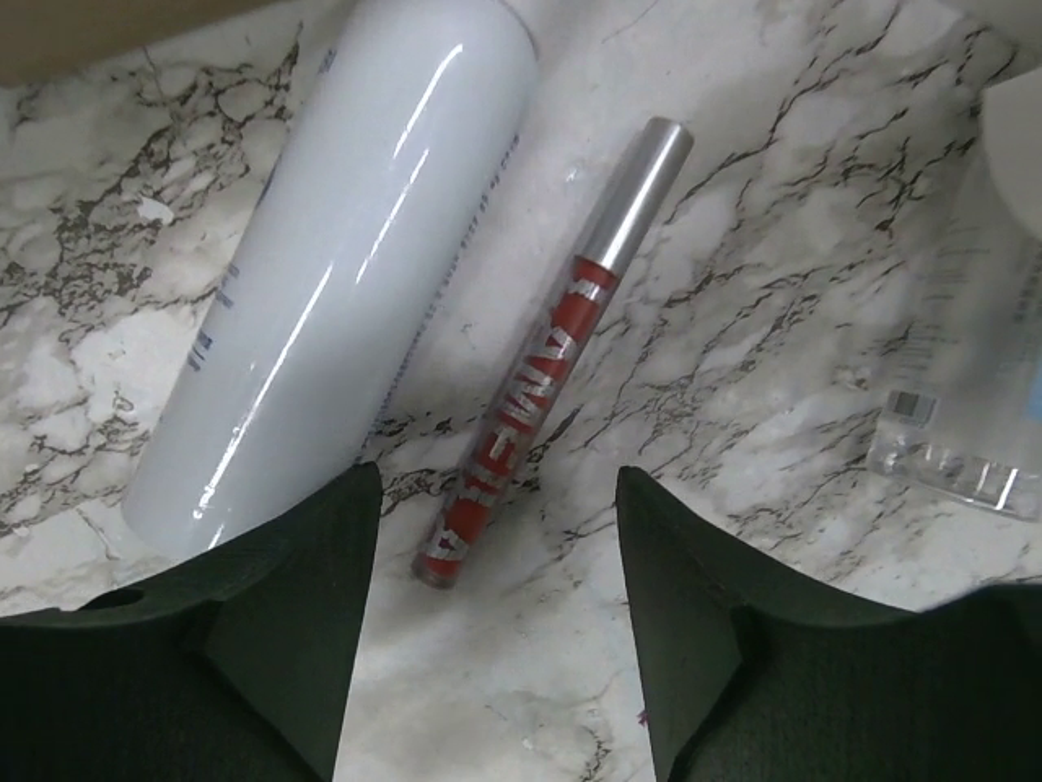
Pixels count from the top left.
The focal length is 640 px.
### If the pale silvery-lavender tube were shoved straight toward the red lip gloss, which way would it slide in the camera's view, right or left?
Right.

### Which direction, right or left in the image, do you nudge the red lip gloss to move it farther from the pale silvery-lavender tube?
Right.

